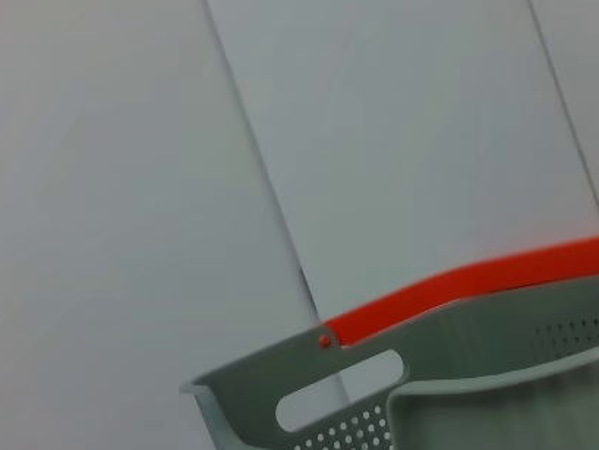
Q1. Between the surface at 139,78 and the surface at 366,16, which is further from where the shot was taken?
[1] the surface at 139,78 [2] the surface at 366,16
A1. [1]

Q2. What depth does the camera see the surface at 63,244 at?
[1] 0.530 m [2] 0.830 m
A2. [2]

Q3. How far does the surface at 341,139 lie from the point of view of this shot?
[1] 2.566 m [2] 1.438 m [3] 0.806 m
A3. [3]

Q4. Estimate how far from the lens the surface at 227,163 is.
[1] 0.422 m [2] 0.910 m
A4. [2]

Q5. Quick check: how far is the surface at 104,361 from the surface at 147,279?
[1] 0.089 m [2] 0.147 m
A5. [1]

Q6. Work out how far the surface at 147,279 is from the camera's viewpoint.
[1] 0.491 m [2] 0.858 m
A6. [2]

